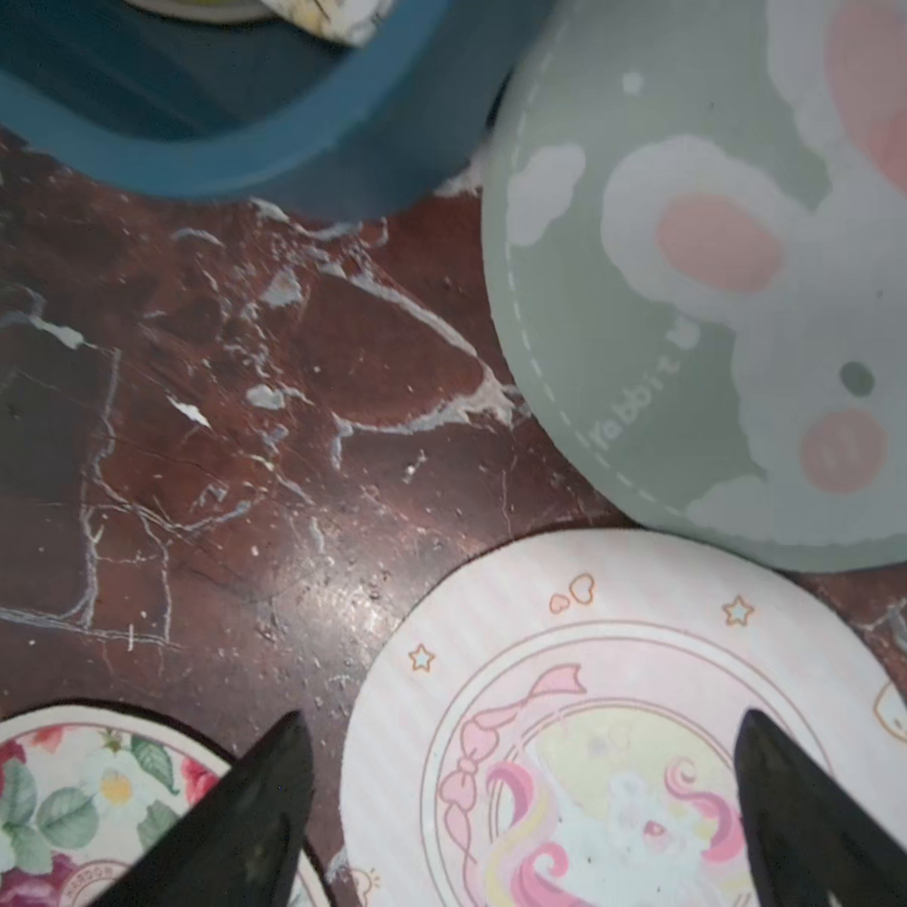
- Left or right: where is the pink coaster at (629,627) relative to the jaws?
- Right
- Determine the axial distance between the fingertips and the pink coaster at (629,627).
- 0.051 meters
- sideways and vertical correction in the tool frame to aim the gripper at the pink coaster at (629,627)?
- Right 0.032 meters and down 0.025 meters
